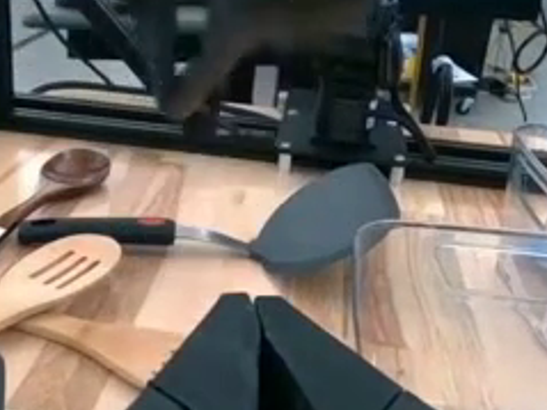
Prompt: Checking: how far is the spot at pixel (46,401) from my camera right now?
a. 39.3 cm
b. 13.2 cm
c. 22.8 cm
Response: a

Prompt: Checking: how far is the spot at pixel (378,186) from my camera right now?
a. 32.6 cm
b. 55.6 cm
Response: b

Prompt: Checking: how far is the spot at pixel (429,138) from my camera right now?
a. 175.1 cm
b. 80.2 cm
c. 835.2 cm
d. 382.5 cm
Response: b

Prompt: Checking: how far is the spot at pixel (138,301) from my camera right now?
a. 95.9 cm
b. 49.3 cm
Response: b

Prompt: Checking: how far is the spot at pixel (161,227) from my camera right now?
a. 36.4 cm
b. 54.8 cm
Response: b

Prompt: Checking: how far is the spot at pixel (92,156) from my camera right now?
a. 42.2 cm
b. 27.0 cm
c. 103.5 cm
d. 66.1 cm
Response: d

